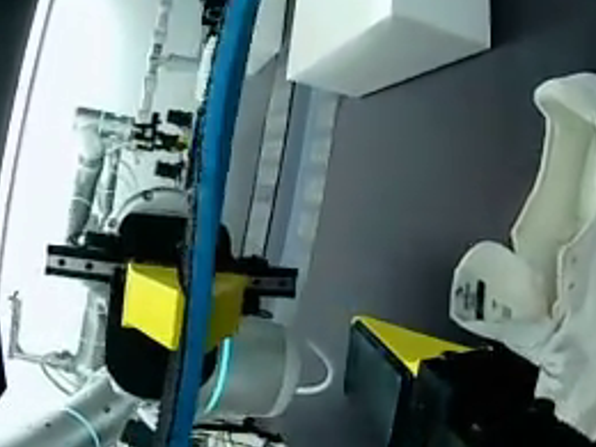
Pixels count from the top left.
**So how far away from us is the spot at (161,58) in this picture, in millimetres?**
3876 millimetres.

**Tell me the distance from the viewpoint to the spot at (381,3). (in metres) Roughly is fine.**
0.47 metres.

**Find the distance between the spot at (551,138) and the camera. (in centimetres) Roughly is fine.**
32 centimetres.

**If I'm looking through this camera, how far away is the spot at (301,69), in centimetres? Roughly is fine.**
73 centimetres.

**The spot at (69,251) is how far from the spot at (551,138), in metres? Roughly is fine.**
0.33 metres.

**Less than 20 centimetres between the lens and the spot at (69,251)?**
Nope.

